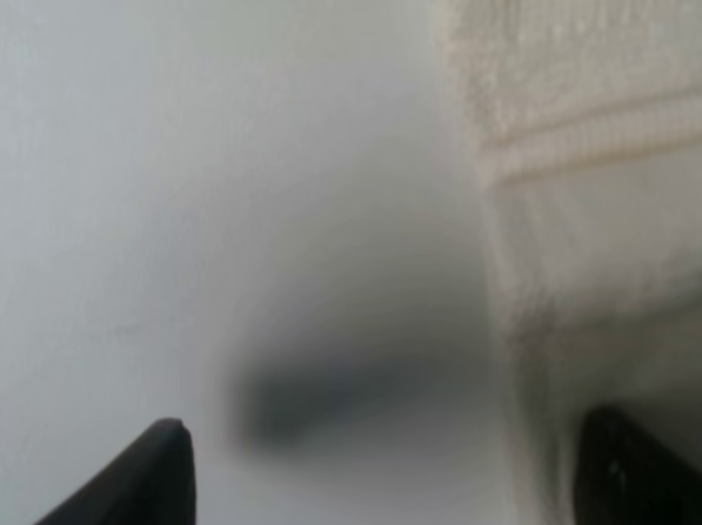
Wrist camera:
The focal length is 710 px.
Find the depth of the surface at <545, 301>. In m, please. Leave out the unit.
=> 0.11
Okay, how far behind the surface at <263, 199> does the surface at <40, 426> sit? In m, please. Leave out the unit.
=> 0.02
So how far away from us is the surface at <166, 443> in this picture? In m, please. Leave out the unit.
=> 0.11
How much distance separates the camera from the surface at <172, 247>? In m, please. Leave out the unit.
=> 0.11
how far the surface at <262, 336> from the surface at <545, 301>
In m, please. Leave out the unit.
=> 0.04
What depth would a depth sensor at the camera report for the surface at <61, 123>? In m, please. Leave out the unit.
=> 0.10
